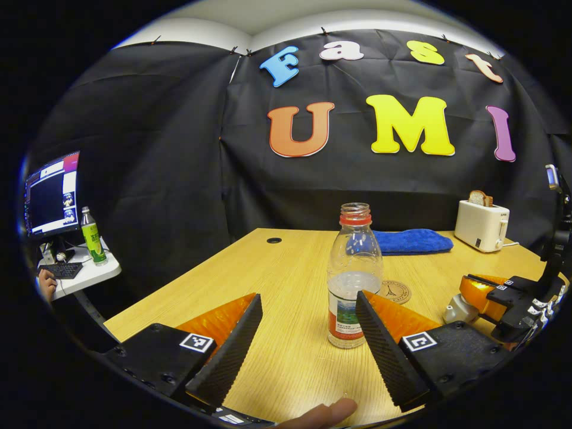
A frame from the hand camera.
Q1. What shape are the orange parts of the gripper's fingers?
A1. They are roughly triangular, tapering to a point.

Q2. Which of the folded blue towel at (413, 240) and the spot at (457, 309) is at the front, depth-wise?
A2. The spot at (457, 309).

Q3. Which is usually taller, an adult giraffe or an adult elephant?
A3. An adult giraffe

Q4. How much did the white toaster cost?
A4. The photo doesn't show the toaster's price, so I can't tell.

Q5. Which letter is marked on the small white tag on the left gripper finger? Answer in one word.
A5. Y

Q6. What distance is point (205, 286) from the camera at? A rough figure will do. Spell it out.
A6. Thirty-seven centimetres.

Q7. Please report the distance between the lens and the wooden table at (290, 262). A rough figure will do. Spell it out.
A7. Forty-nine centimetres.

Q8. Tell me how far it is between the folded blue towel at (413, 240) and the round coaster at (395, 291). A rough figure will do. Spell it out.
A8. Twenty-seven centimetres.

